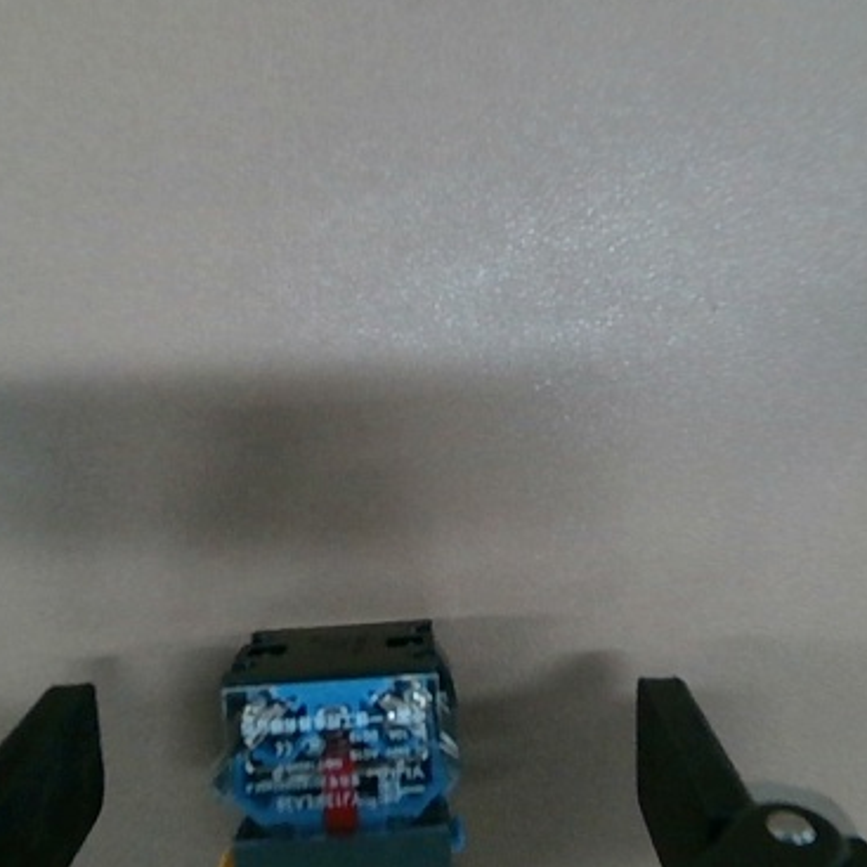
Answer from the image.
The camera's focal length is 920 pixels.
What is the current distance between the fingertips and the yellow button seen at (334, 778)? Roughly is fine.
Answer: ~23 mm
